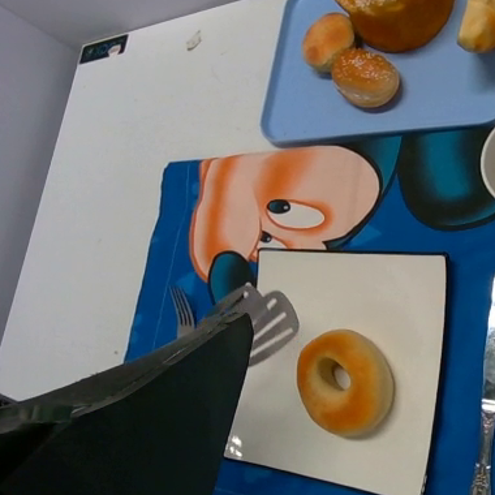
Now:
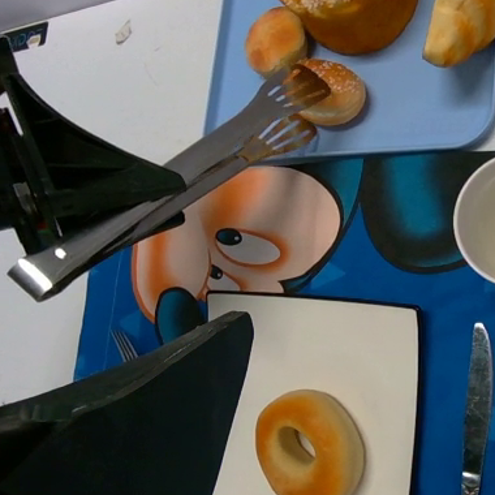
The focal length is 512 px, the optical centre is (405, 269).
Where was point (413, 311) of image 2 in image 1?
[442, 258]
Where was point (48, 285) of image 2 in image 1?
moved
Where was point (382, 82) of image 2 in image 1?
[419, 74]
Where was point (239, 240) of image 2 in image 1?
[287, 209]
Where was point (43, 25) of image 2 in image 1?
[123, 37]
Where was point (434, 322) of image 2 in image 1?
[460, 268]
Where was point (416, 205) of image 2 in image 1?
[446, 173]
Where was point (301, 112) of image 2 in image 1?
[350, 94]
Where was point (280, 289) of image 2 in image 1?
[323, 247]
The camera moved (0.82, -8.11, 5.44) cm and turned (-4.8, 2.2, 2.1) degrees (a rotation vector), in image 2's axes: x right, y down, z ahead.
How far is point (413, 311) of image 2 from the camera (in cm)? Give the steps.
In image 1: (442, 258)
Lens distortion: small
With the camera's turn undone = (442, 258) rotated by (4.8, -2.2, -2.1) degrees = (421, 214)
Shift in y = 214 − 311 = -97 px
Pixels from centre = 214 − 269 = -55 px
Depth = (focal length × move down − pixels from centre × move ahead) / shift = (512 × (-8.11) − (-55) × 5.44) / (-97) = (-4152.32 − (-299.2)) / (-97) = -3853.12 / (-97) = 39.7 cm
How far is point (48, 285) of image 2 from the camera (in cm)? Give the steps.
In image 1: it moved, so can't triangulate
Depth by eye ≈ 31.1 cm
